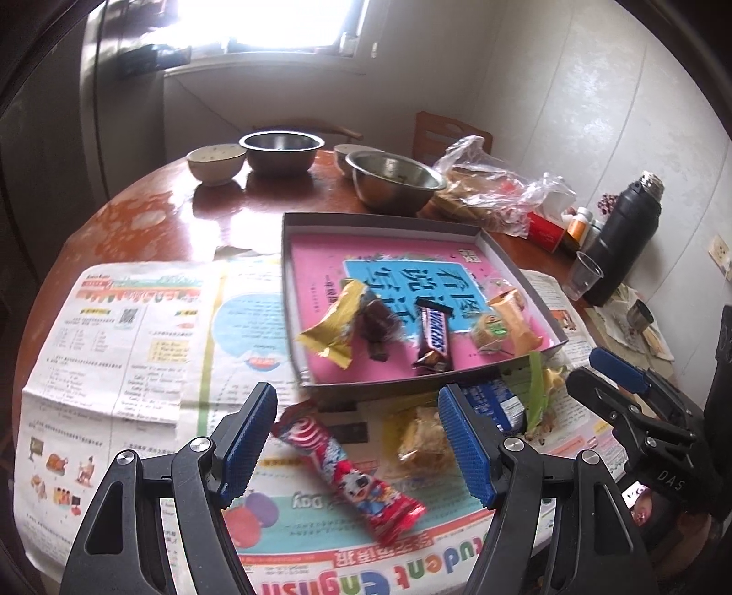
[INFO] point 530,413 observed depth: 0.215m
[INFO] deeper object, point 230,393 vs point 287,505: Point 230,393
[INFO] range to point 574,322: 0.361m
